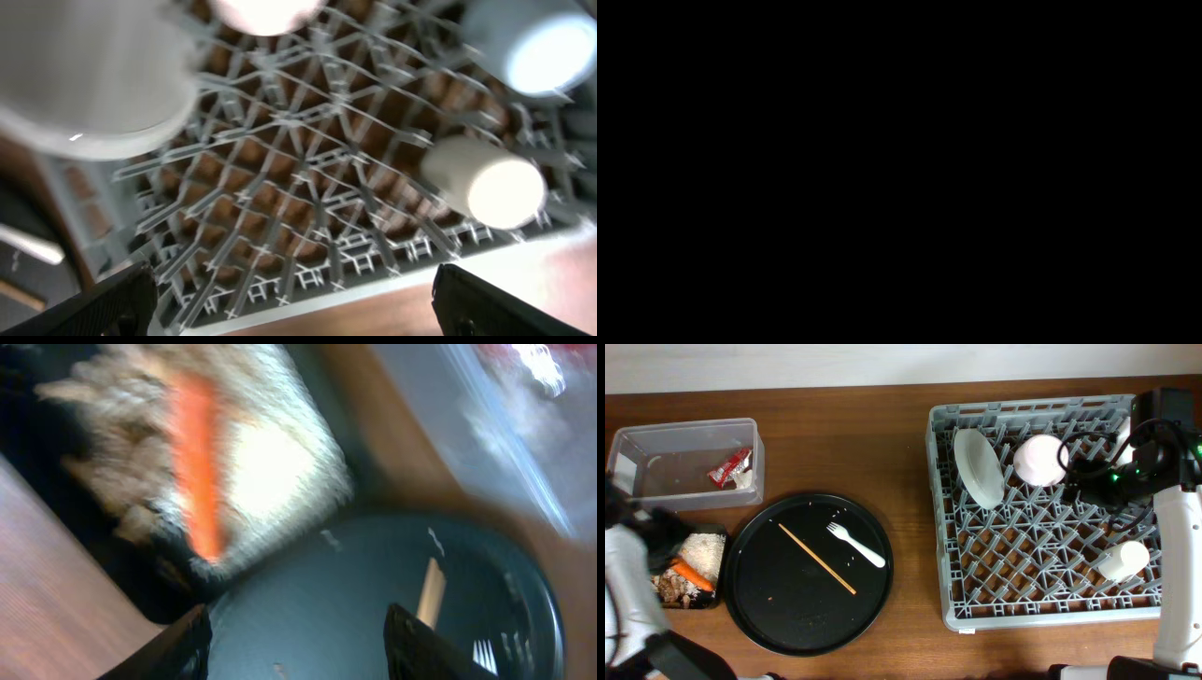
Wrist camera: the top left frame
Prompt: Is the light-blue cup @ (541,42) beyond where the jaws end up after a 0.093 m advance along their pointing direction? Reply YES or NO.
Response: YES.

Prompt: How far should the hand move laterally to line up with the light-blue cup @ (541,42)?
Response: 16.7 cm right to line up with the light-blue cup @ (541,42).

